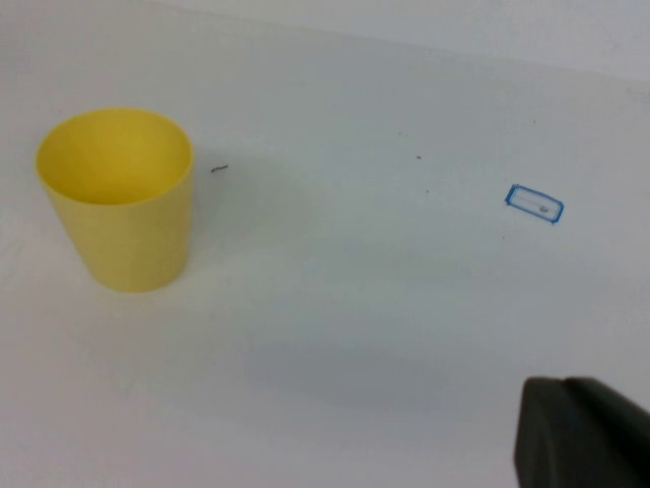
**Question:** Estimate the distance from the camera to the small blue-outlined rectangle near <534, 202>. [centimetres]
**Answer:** It's 45.8 cm away.

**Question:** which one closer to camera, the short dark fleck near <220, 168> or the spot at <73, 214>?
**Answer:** The spot at <73, 214> is nearer the lens.

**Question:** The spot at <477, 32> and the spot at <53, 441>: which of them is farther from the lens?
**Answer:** It's the spot at <477, 32>.

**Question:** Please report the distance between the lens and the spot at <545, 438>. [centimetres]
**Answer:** 9.7 cm or so.

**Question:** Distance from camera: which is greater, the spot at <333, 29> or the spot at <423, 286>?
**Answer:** The spot at <333, 29> is the more distant one.

